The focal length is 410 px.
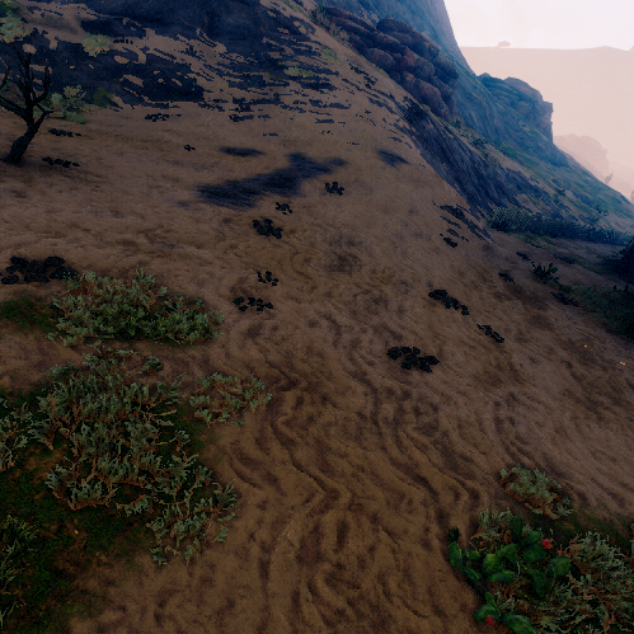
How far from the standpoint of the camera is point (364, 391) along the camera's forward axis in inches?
177

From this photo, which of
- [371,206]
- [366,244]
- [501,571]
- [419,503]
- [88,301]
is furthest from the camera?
[371,206]

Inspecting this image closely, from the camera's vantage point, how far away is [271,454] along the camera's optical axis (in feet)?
10.7

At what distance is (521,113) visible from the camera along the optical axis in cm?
6146

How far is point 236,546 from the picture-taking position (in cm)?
247

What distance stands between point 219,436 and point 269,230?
5892mm

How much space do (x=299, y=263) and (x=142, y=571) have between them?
5.88 m

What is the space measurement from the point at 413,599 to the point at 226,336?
3.11 meters

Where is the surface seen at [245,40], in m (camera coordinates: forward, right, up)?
(19.89, -3.40, 12.88)

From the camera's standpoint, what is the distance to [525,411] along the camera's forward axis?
5401mm

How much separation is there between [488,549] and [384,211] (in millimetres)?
9877

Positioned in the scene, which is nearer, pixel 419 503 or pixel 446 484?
pixel 419 503

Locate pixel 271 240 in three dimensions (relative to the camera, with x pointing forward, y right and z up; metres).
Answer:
(8.10, -0.92, 1.47)

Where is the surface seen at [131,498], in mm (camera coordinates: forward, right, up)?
(2529, -1222, -1197)

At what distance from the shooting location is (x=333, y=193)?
11760 millimetres

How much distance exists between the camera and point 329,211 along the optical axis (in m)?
10.7

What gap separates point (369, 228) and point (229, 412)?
25.9 ft

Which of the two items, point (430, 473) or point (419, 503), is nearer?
point (419, 503)

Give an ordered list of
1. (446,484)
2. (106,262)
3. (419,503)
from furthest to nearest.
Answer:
(106,262)
(446,484)
(419,503)

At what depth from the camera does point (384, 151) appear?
15.7 meters

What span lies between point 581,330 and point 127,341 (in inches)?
388

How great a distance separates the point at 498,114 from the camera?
181 ft
